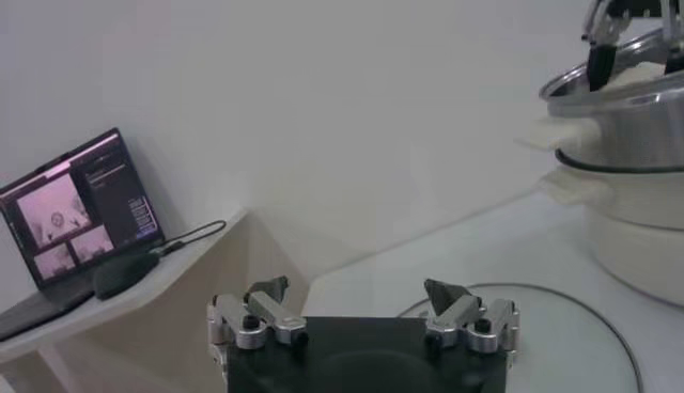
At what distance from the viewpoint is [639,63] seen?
406 millimetres

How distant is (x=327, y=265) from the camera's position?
0.759 meters

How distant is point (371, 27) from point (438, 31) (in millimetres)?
117

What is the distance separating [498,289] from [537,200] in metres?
0.249

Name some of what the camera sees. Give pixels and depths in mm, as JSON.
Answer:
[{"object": "laptop", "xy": [80, 204], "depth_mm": 769}]

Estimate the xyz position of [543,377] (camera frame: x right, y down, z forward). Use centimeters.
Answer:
(18.2, 16.4, 31.8)

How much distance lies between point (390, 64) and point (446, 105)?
4.90 inches

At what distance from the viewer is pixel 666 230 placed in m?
0.298

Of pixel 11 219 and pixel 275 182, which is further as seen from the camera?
pixel 11 219

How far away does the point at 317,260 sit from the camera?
758 mm

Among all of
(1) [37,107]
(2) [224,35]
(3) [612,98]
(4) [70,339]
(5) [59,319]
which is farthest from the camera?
(4) [70,339]

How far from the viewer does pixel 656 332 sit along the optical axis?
1.011 ft

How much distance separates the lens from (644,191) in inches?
11.53

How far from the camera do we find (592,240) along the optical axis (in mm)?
395

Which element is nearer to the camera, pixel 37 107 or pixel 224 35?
pixel 224 35

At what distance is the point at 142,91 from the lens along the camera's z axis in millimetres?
708

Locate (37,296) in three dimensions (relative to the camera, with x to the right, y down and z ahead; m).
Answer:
(-0.652, 0.209, 0.741)

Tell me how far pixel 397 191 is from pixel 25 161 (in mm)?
833
